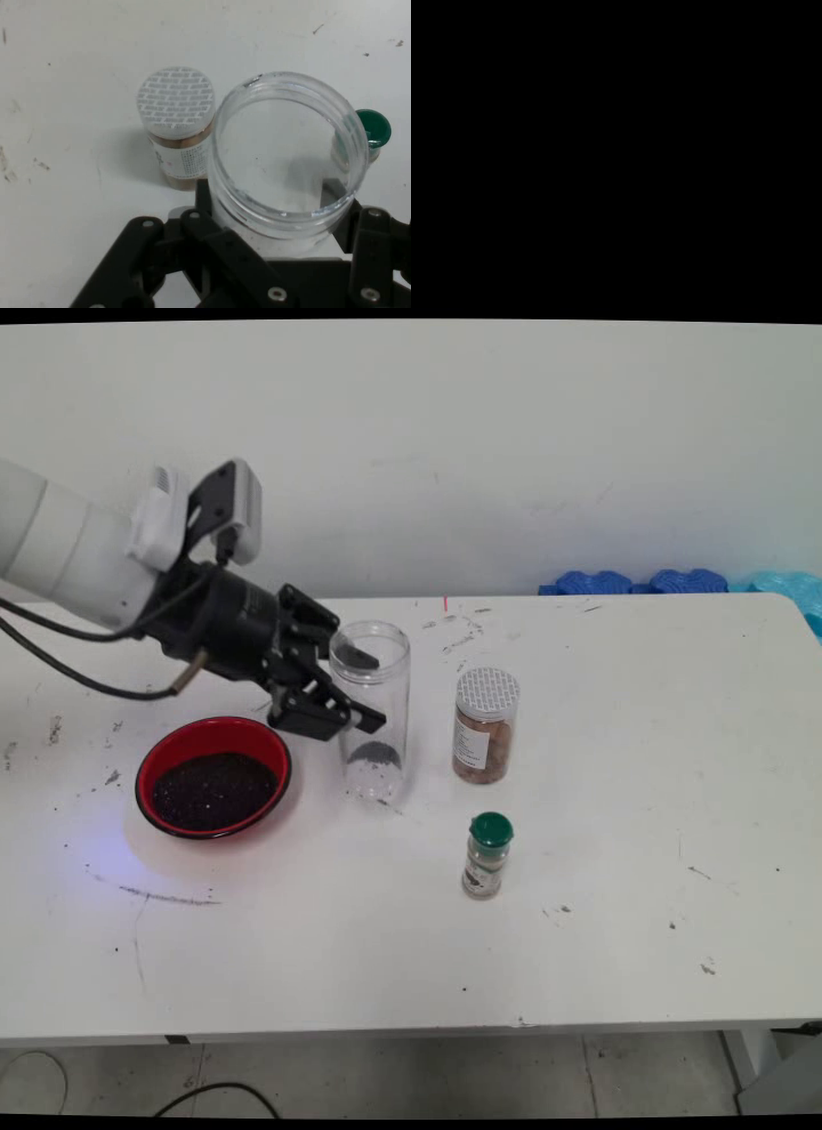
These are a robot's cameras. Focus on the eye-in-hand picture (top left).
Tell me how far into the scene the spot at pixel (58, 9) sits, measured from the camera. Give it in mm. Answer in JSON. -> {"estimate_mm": 542}
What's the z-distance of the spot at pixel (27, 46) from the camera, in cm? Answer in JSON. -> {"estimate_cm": 51.1}
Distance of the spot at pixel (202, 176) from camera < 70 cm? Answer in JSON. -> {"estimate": true}
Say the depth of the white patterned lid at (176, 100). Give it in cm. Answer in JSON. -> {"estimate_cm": 31.2}
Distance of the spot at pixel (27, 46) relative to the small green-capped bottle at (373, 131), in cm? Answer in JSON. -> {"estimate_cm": 43.4}
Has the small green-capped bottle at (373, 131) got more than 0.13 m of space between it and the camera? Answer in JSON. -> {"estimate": true}
